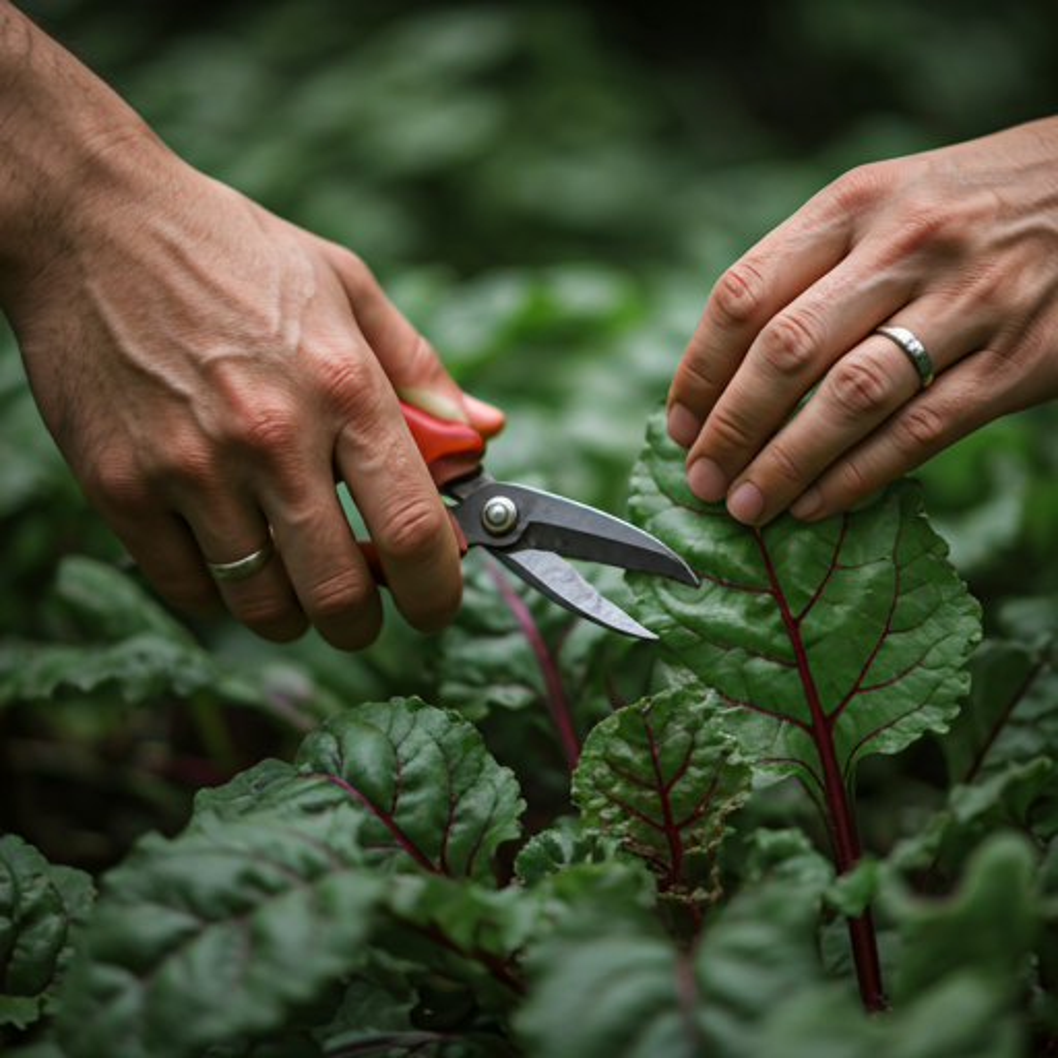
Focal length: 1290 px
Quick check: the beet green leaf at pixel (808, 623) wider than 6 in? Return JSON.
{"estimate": false}

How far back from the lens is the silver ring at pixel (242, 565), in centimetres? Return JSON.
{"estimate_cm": 39.2}

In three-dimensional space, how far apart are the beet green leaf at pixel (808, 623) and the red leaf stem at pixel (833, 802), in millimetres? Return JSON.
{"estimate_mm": 52}

